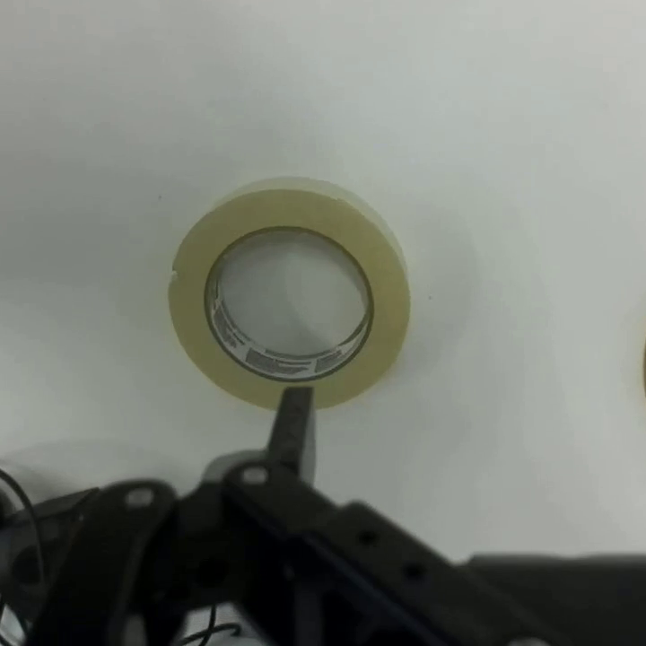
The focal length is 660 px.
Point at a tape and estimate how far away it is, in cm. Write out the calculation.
Pixel: (276, 205)
Opposite edges: (168, 295), (408, 291)
Size in the image = √((408 - 168)² + (295 - 291)²) = 240 px
Real size ≈ 11.5 cm
Depth = focal length × real size / size in the image = 660 × 11.5 / 240 = 31.6 cm
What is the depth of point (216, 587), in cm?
11.6
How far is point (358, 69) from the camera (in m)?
0.29
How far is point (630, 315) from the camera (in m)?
0.34
